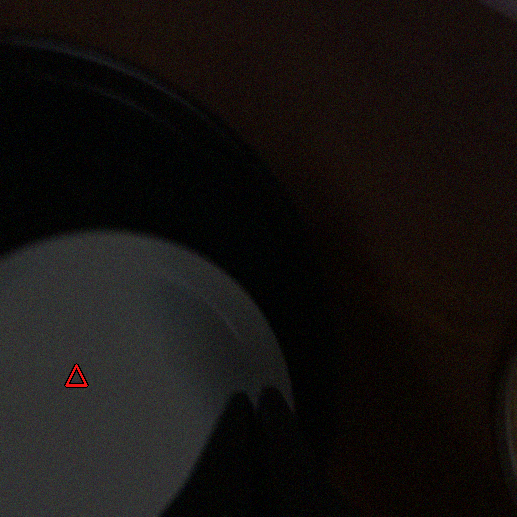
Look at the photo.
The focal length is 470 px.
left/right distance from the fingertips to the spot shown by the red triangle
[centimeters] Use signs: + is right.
-8.6

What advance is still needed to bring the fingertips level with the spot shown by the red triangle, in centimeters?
12.0

